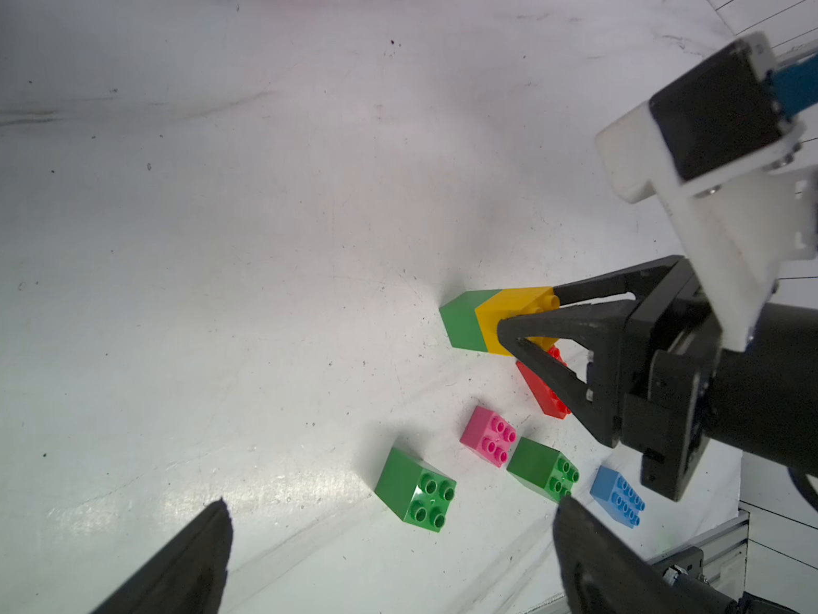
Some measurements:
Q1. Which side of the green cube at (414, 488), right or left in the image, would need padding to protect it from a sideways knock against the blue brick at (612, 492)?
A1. Right.

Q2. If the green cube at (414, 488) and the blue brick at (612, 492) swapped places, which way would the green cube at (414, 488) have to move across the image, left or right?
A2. Right.

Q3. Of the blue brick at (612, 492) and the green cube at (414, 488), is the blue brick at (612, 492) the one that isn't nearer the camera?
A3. Yes.

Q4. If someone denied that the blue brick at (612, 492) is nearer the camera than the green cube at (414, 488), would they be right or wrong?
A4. Right.

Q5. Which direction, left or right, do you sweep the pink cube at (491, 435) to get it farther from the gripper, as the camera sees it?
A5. Right.

